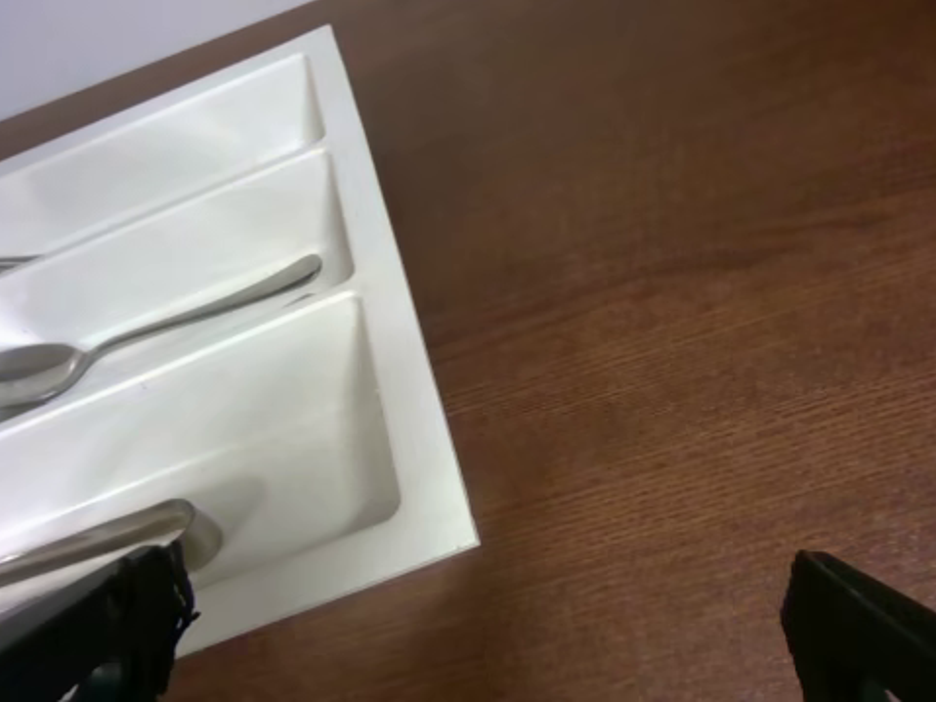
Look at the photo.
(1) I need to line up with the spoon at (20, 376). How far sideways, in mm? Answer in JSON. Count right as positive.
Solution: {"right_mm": -224}
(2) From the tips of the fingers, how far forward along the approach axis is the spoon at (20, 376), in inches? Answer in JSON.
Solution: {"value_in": 7.9}
